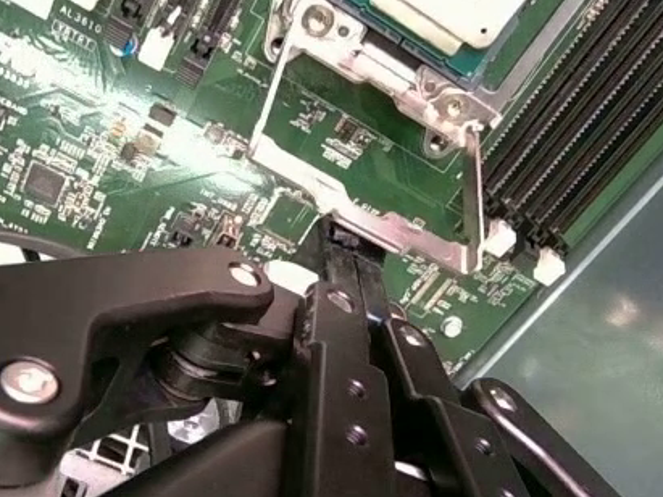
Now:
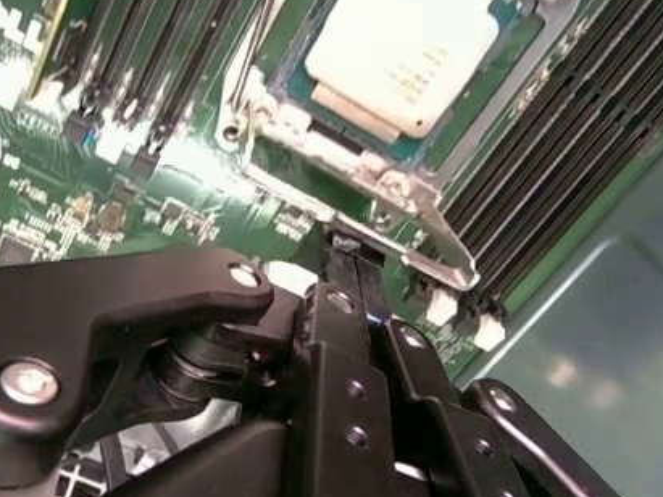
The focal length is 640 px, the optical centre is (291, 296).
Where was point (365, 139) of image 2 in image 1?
[424, 51]
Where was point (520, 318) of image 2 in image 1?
[579, 253]
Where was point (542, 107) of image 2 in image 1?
[614, 16]
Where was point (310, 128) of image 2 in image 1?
[365, 39]
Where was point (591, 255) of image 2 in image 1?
[657, 183]
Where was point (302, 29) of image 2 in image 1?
out of view
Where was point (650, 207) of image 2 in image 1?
out of view
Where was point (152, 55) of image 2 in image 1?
out of view
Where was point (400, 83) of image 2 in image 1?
out of view
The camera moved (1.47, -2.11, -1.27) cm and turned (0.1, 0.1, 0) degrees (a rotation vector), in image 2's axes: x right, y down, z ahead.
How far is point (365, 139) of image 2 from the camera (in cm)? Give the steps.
Match in image 1: (424, 51)
Lens distortion: small
Corrected for the turn = (424, 51) rotated by (-0.1, -0.1, 0) degrees = (423, 52)
Parallax in y = 52 - 139 = -87 px
Pixels from centre = 52 - 296 = -244 px
Depth = (focal length × move down - pixels from centre × move ahead) / parallax = (640 × (-2.11) - (-244) × (-1.27)) / (-87) = (-1350.4 - 309.88) / (-87) = -1660.28 / (-87) = 19.1 cm
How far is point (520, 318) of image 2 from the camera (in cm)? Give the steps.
Match in image 1: (579, 253)
Lens distortion: small
Corrected for the turn = (579, 253) rotated by (-0.1, -0.1, 0) degrees = (578, 254)
Parallax in y = 254 - 318 = -64 px
Pixels from centre = 254 - 296 = -42 px
Depth = (focal length × move down - pixels from centre × move ahead) / parallax = (640 × (-2.11) - (-42) × (-1.27)) / (-64) = (-1350.4 - 53.34) / (-64) = -1403.74 / (-64) = 21.9 cm
